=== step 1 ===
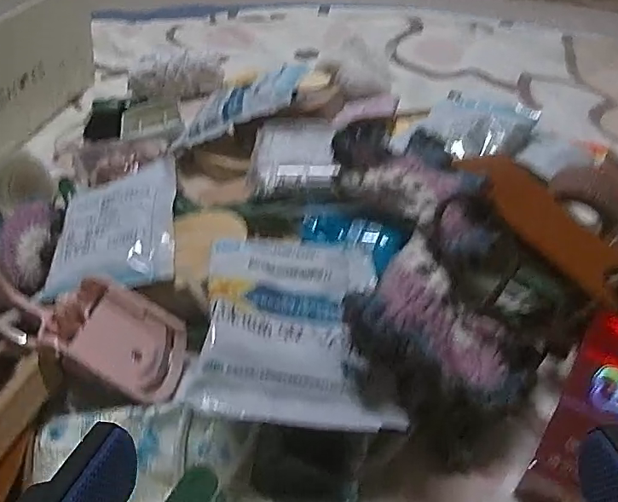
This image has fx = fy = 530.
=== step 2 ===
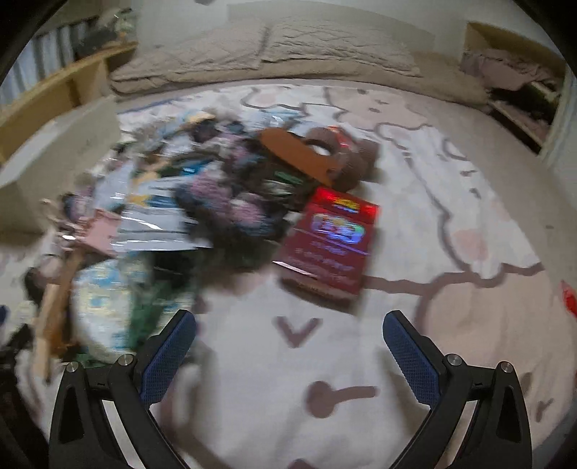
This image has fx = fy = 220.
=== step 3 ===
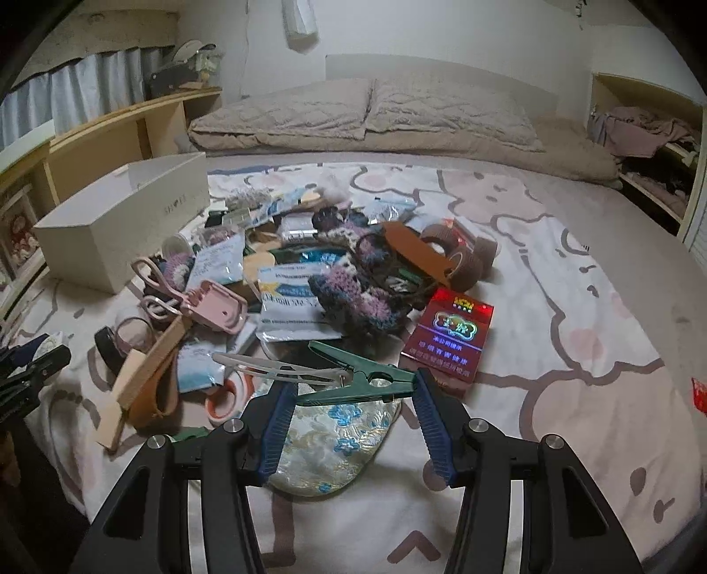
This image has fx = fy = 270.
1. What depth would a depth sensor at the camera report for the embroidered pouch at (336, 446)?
~152 mm
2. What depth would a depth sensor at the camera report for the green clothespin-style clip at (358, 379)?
~116 mm
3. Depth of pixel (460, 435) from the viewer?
~72 mm
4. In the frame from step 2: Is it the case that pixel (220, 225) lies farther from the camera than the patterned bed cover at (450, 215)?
nope
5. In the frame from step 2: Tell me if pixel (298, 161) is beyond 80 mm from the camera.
yep
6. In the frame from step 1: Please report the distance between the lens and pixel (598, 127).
~371 mm
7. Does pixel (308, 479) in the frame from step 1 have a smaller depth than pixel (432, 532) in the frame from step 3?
nope
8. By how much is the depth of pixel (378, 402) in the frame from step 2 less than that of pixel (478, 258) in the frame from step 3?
163 mm
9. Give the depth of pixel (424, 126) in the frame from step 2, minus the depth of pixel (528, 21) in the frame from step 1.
-304 mm
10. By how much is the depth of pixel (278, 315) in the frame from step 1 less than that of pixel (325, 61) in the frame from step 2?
441 mm
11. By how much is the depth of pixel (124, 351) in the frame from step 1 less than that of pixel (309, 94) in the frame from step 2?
218 mm
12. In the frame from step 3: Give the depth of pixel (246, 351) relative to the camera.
~209 mm
